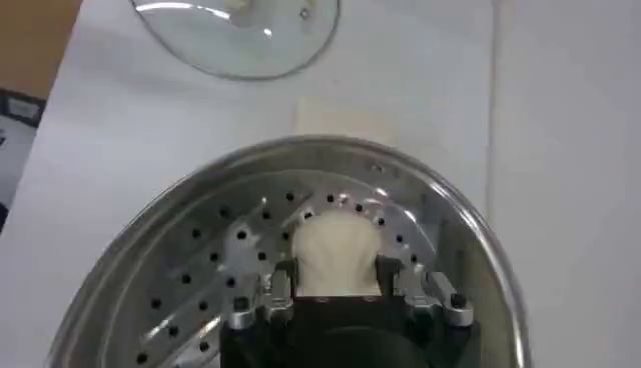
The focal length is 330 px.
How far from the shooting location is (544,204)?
1.703ft

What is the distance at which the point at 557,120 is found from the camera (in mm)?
553

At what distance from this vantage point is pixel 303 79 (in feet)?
1.49

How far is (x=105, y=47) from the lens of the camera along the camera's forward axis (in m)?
0.39

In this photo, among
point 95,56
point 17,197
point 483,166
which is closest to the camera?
point 17,197

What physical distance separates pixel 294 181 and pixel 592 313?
0.55 meters

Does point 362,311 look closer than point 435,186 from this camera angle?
Yes

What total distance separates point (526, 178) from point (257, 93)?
432mm

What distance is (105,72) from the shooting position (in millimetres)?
380

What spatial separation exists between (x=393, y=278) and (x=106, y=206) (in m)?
0.33

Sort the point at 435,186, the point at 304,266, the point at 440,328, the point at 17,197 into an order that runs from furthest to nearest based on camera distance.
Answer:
1. the point at 17,197
2. the point at 435,186
3. the point at 304,266
4. the point at 440,328

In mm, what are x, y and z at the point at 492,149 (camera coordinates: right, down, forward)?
(276, -64, 529)

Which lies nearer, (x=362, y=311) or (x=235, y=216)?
(x=362, y=311)

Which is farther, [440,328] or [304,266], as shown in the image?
[304,266]

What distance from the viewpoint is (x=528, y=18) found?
22.59 inches

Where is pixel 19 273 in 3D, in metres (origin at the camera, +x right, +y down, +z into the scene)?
(-0.305, 0.085, 0.325)

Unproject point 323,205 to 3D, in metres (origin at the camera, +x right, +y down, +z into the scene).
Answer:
(0.000, 0.014, 0.279)

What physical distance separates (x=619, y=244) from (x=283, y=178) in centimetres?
61.3

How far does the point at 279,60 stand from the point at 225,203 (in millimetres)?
269

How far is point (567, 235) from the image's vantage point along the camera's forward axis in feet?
1.71

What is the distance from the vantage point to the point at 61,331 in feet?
0.50

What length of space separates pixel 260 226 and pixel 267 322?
13.9 centimetres

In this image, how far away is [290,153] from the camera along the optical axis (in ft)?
0.70
